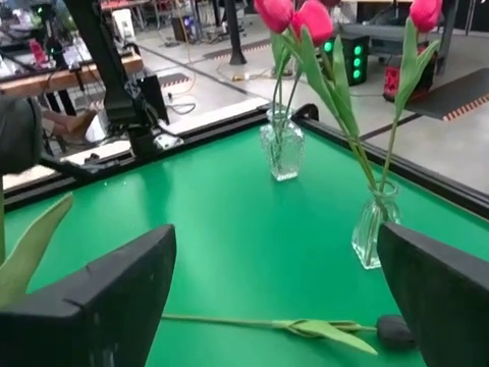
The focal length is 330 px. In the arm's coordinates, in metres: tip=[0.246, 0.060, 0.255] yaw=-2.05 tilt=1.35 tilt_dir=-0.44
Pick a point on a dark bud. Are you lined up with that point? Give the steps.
Dark bud: at (3, 132)
Where the gripper would land, going straight down: below the picture
Gap right in the picture ≈ -0.137 m
Gap up in the picture ≈ 0.077 m
Picture right, in the arm's axes = (cos(yaw), sin(yaw)) = (cos(-2.05), sin(-2.05)) = (-0.461, -0.887)
Picture up, in the arm's axes = (-sin(yaw), cos(yaw)) = (0.887, -0.461)
Move = gap right × picture right + gap up × picture up = -0.137 × (-0.461, -0.887) + 0.077 × (0.887, -0.461) = (0.131, 0.086) m
Target = tip + move = (0.246, 0.060) + (0.131, 0.086) = (0.377, 0.146) m
Length of the move = √(0.131² + 0.086²) = 0.157 m
Lined up (within 0.02 m)? 0.157 ≥ 0.02, so no
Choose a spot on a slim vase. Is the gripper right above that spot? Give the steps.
Slim vase: at (379, 212)
Where the gripper would land, going straight down: below the picture
Gap right in the picture ≈ 0.117 m
Gap up in the picture ≈ 0.246 m
Picture right, in the arm's axes = (cos(yaw), sin(yaw)) = (cos(-2.05), sin(-2.05)) = (-0.461, -0.887)
Picture up, in the arm's axes = (-sin(yaw), cos(yaw)) = (0.887, -0.461)
Move = gap right × picture right + gap up × picture up = 0.117 × (-0.461, -0.887) + 0.246 × (0.887, -0.461) = (0.164, -0.217) m
Target = tip + move = (0.246, 0.060) + (0.164, -0.217) = (0.410, -0.157) m
Length of the move = √(0.164² + (-0.217)²) = 0.272 m
Lined up (within 0.02 m)? 0.272 ≥ 0.02, so no
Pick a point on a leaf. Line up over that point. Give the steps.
Leaf: at (8, 285)
Where the gripper would land, going straight down: below the picture
Gap right in the picture ≈ -0.159 m
Gap up in the picture ≈ 0.044 m
Picture right, in the arm's axes = (cos(yaw), sin(yaw)) = (cos(-2.05), sin(-2.05)) = (-0.461, -0.887)
Picture up, in the arm's axes = (-sin(yaw), cos(yaw)) = (0.887, -0.461)
Move = gap right × picture right + gap up × picture up = -0.159 × (-0.461, -0.887) + 0.044 × (0.887, -0.461) = (0.112, 0.121) m
Target = tip + move = (0.246, 0.060) + (0.112, 0.121) = (0.358, 0.181) m
Length of the move = √(0.112² + 0.121²) = 0.165 m
Lined up before the move (within 0.02 m)? 0.165 ≥ 0.02, so no
